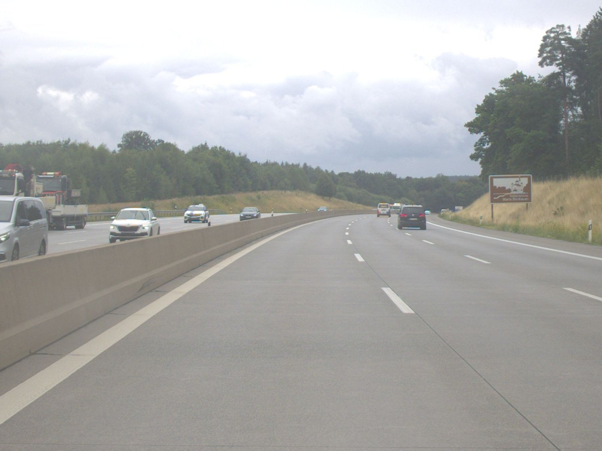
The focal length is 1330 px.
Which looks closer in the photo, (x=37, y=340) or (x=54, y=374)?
(x=54, y=374)

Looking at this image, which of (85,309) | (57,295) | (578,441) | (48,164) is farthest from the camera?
(48,164)

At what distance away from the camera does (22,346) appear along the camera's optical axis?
12437 millimetres

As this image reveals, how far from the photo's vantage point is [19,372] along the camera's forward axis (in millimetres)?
12093

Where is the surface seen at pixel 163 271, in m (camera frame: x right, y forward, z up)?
(-2.48, 24.02, -0.82)

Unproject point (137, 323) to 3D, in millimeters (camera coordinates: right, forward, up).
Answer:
(-2083, 16971, -1246)

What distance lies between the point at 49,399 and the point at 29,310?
291 cm

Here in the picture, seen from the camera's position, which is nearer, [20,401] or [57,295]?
[20,401]

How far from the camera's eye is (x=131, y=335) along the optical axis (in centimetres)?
1558

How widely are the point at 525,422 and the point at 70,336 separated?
22.1ft

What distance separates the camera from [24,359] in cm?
1248

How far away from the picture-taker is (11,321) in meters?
12.4

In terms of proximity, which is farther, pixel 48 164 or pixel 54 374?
pixel 48 164

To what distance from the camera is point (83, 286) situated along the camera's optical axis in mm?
16212

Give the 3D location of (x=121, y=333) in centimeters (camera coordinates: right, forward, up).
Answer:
(-211, 1569, -127)

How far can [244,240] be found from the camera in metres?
45.3

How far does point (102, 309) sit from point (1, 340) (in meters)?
5.18

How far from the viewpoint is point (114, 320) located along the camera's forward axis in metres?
17.4

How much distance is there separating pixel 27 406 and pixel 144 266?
1178cm

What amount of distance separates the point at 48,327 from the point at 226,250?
24842 mm

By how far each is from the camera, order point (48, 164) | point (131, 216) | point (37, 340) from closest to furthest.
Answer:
point (37, 340) < point (131, 216) < point (48, 164)

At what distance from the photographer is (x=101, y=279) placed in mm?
17787

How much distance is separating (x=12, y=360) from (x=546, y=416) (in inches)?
195
